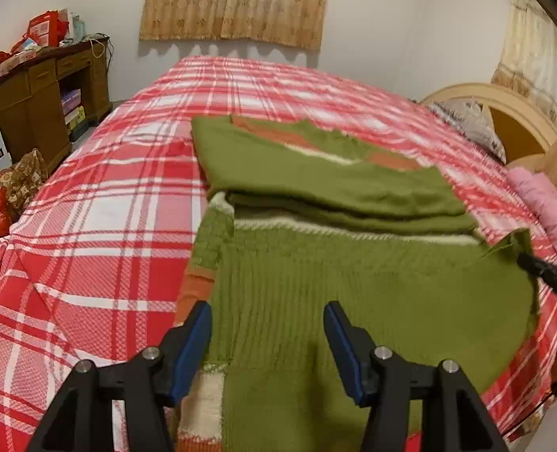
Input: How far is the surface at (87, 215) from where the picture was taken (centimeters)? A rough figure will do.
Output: Roughly 17 cm from the viewpoint.
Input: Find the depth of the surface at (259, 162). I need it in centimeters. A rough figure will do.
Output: Roughly 23 cm.
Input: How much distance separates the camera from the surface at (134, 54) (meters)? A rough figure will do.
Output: It's 1.45 m away.
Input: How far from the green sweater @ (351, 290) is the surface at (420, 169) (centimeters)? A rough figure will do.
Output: About 34 cm apart.
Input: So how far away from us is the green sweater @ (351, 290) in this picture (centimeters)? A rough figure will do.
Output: That's 18 cm.
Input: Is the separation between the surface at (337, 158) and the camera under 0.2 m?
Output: no
